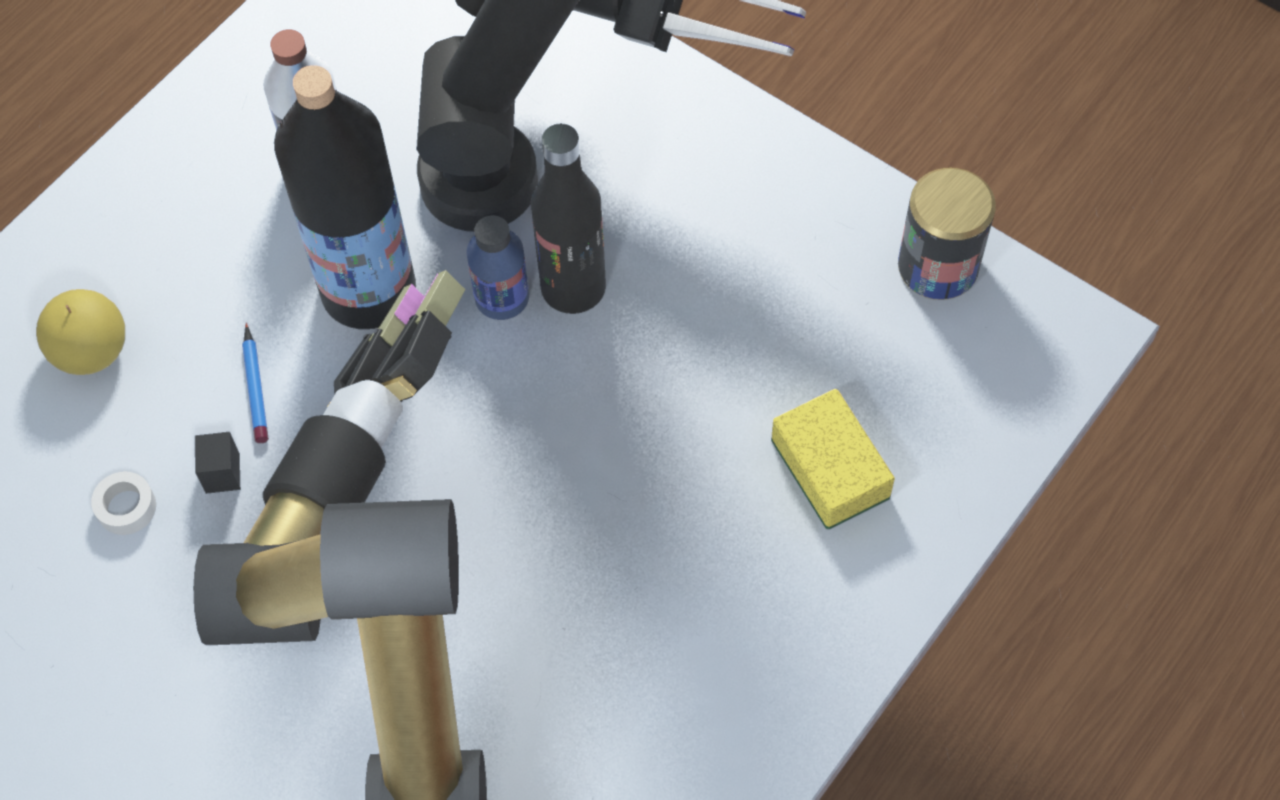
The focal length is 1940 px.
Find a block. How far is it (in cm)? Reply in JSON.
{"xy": [217, 462], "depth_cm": 164.8}
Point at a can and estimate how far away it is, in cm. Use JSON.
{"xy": [945, 233], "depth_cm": 166.4}
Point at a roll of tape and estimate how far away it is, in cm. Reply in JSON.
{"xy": [131, 518], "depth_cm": 165.1}
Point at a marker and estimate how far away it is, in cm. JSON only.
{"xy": [254, 388], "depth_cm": 171.4}
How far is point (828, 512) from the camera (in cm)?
162.7
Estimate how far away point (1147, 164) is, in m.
2.60
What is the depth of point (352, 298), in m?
1.71
